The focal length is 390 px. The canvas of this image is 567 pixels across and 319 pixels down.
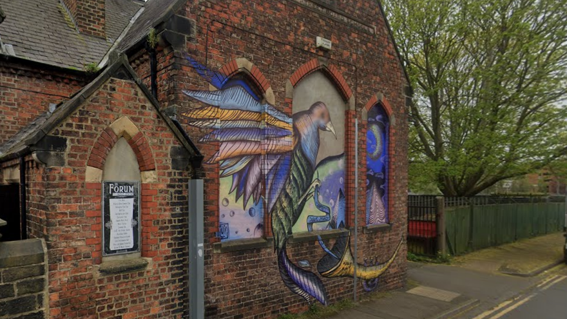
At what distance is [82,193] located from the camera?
4348mm

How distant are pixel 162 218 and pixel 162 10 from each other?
414 cm

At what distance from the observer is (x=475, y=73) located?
525 inches

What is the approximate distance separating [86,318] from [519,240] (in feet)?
60.3

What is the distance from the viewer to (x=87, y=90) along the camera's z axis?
14.4 feet

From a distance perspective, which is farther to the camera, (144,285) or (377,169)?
(377,169)

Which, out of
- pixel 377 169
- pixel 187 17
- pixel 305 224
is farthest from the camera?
pixel 377 169

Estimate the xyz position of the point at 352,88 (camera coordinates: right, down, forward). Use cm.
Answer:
(148, -153, 835)

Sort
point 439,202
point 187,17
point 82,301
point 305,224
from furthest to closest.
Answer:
point 439,202 → point 305,224 → point 187,17 → point 82,301

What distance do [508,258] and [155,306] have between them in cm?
1269

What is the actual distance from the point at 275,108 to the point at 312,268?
3117 millimetres

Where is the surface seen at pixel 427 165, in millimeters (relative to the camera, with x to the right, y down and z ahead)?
(5331, 239, 14297)

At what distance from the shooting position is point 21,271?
156 inches

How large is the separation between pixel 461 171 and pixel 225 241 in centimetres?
1035

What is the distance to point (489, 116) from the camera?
13297mm

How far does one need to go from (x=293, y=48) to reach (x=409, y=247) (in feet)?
30.0

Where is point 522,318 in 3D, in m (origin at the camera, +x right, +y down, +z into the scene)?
(4.73, 3.14, 7.66)

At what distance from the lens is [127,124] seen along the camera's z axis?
470cm

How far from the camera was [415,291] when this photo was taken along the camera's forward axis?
9039 millimetres

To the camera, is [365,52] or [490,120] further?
[490,120]

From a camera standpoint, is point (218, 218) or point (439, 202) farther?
point (439, 202)

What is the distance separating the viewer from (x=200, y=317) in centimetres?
446

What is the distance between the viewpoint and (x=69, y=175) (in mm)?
4266
